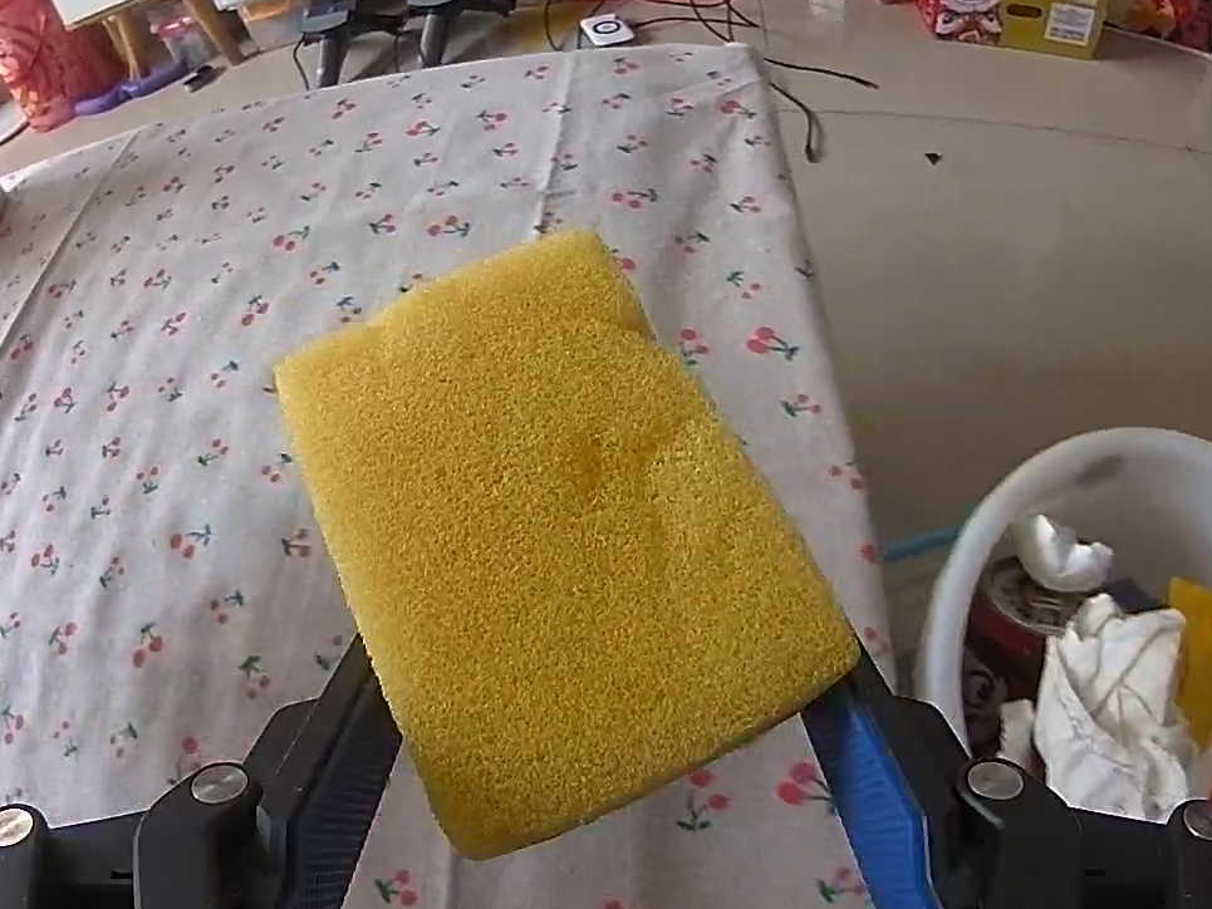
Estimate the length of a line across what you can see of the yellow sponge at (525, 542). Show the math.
Real size ≈ 5.8 cm
Endpoints: (359, 626), (734, 439)
Size in the image = sqrt((734 - 359)^2 + (626 - 439)^2) = 419 px
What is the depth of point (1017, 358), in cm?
62.6
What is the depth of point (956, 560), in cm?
22.0
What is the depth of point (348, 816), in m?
0.082
